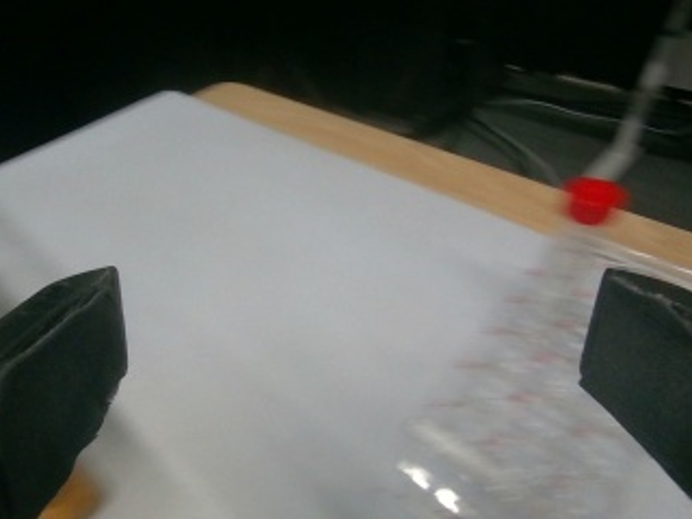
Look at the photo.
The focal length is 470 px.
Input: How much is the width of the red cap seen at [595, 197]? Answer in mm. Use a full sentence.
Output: From the image, the width of the red cap seen at [595, 197] is estimated at 21 mm.
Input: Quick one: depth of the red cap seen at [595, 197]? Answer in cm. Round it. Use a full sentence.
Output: The red cap seen at [595, 197] appears at a camera distance of 19 cm.
